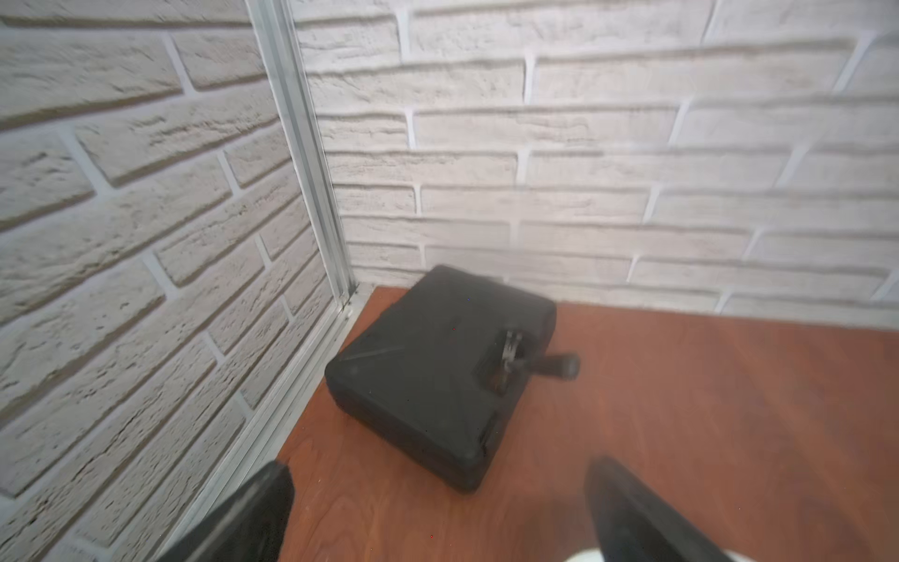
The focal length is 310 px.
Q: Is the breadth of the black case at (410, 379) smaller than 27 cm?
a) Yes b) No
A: a)
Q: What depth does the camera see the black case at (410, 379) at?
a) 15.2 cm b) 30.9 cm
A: b)
